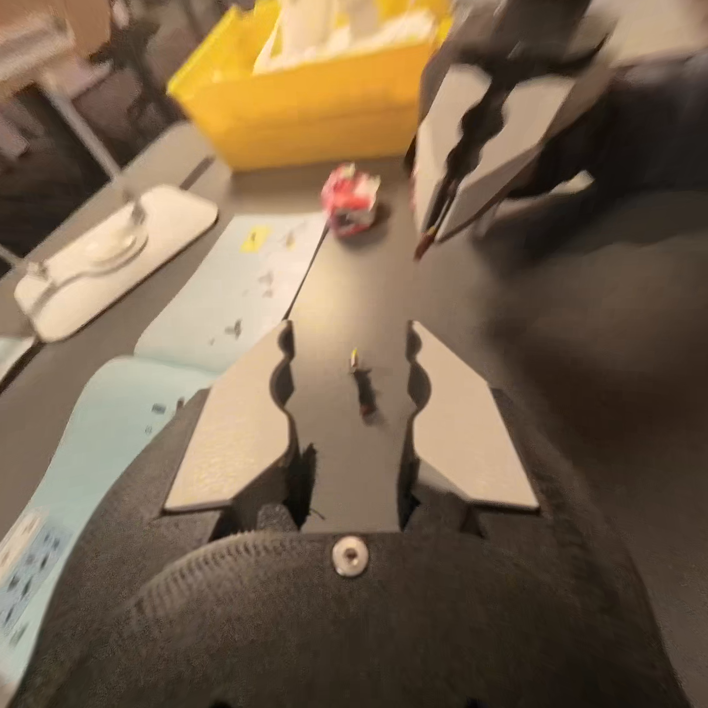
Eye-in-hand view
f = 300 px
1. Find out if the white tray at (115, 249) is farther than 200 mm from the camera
yep
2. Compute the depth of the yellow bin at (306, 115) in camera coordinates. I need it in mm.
324 mm
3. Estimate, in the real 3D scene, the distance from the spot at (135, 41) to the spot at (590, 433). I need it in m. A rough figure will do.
3.16 m
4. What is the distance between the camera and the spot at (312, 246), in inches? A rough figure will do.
12 in
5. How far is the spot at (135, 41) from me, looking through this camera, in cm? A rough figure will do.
194 cm
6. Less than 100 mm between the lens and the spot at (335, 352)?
nope
